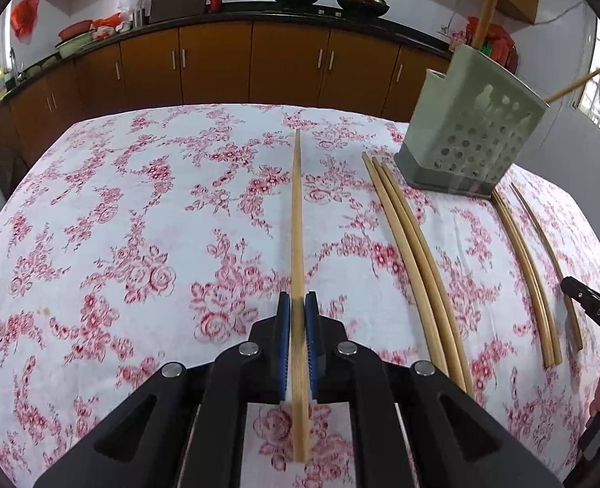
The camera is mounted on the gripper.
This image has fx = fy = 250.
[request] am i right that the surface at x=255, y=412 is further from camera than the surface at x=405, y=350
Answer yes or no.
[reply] no
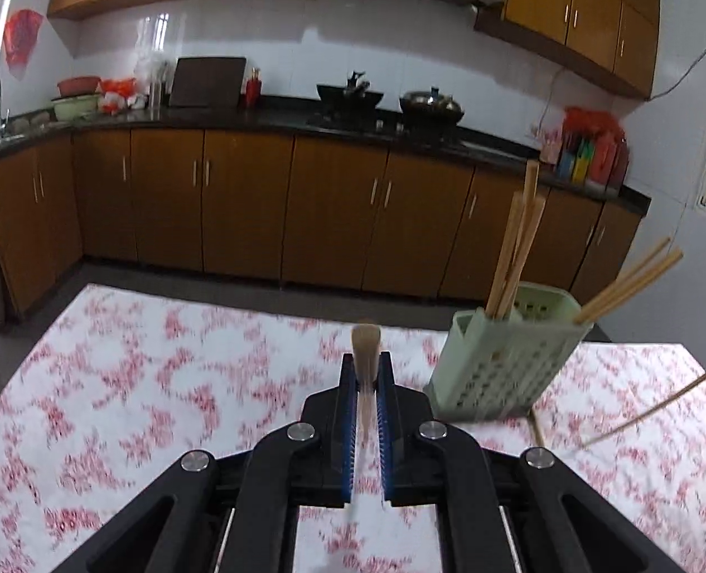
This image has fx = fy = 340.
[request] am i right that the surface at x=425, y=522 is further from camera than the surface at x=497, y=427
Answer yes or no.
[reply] no
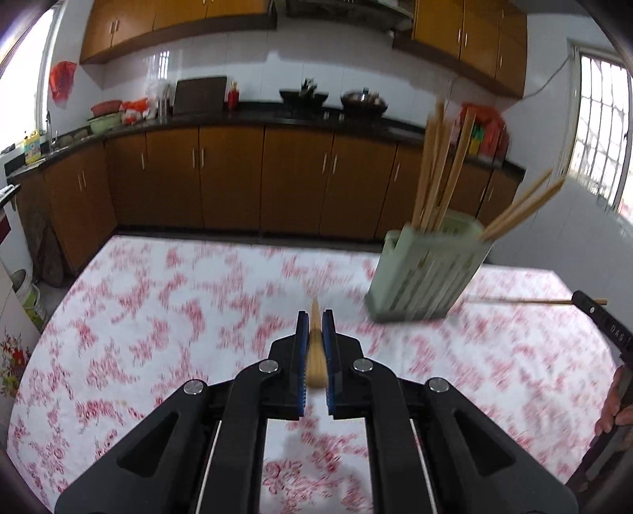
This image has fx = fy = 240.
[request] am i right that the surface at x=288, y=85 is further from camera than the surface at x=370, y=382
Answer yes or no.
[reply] yes
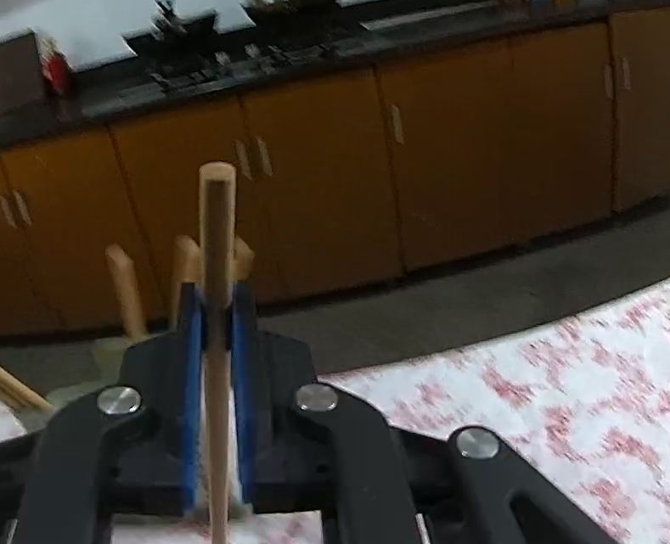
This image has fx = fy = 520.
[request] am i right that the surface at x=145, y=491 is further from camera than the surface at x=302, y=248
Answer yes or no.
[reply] no
